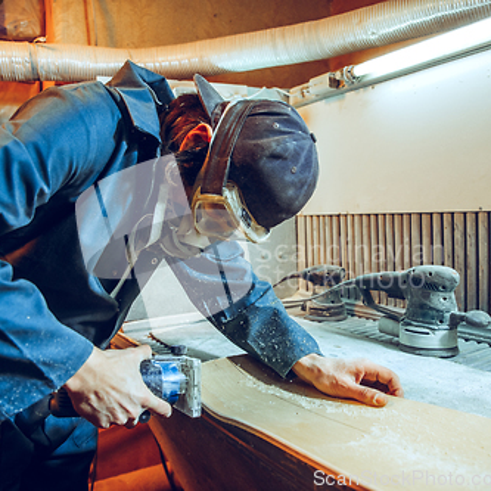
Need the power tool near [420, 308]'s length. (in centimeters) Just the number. 27
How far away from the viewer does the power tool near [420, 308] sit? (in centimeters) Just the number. 95
